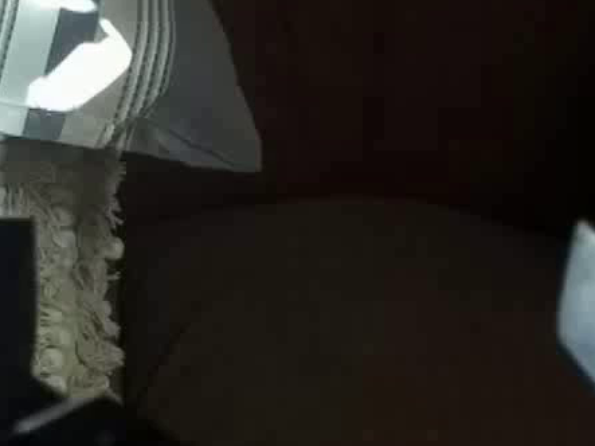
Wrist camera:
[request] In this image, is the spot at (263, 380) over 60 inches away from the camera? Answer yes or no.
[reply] No.
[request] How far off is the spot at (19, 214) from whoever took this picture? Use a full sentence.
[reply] Looking through the camera, the spot at (19, 214) is about 25.4 inches away.
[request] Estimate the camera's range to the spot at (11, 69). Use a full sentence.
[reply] The spot at (11, 69) is at a depth of 21.9 inches.
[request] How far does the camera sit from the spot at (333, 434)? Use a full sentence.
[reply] From where the picture was taken, the spot at (333, 434) is about 30.9 inches away.
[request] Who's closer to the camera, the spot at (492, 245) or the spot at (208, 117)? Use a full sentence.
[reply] Weighing the spot at (492, 245) against the spot at (208, 117) for camera distance, the nearer is the spot at (208, 117).
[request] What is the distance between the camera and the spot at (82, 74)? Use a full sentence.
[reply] From the look of it, the spot at (82, 74) is 22.3 inches from the camera.
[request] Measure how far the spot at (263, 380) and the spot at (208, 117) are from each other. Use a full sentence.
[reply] The real-world distance between the spot at (263, 380) and the spot at (208, 117) is approximately 11.5 inches.
